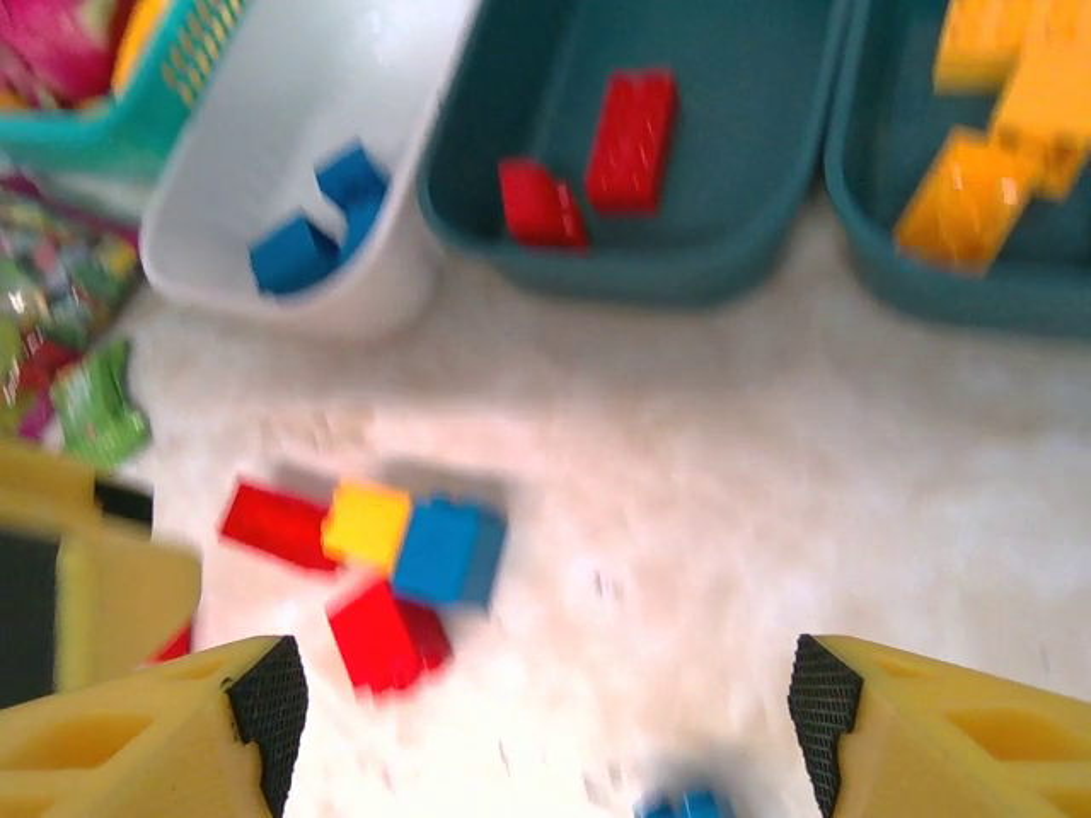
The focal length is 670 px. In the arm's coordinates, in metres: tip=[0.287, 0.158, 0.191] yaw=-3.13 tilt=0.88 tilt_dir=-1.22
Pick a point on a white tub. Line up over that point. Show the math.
White tub: pixel (367, 69)
Where the gripper would land: (726, 668)
Error right in the image: about -0.186 m
Error up in the image: about 0.359 m
Image right, in the arm's axes = (cos(yaw), sin(yaw)) = (cos(-3.13), sin(-3.13)) = (-1.000, -0.012)
Image up, in the arm's axes = (-sin(yaw), cos(yaw)) = (0.012, -1.000)
Move = error right * image right + error up * image up = -0.186 * (-1.000, -0.012) + 0.359 * (0.012, -1.000) = (0.190, -0.357) m
New position = tip + move = (0.287, 0.158) + (0.190, -0.357) = (0.477, -0.199) m
Length of the move = sqrt(0.190^2 + (-0.357)^2) = 0.404 m
Lined up already (within 0.02 m)? 0.404 >= 0.02, so no
